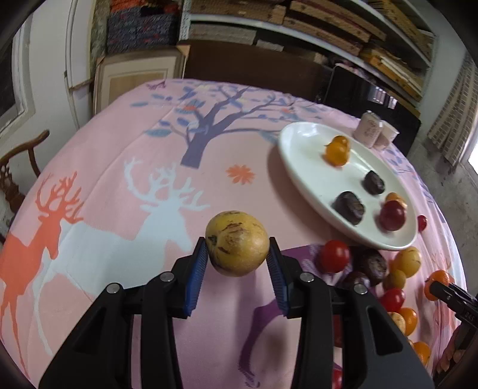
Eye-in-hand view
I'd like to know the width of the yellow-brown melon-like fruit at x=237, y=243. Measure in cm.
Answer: Probably around 3.6 cm.
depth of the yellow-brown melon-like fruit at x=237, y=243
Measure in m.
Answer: Somewhere near 0.095 m.
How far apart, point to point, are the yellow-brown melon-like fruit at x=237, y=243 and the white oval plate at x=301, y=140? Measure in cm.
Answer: About 23.7 cm, straight-line.
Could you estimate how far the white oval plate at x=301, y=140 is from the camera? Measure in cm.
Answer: Maybe 27.3 cm.
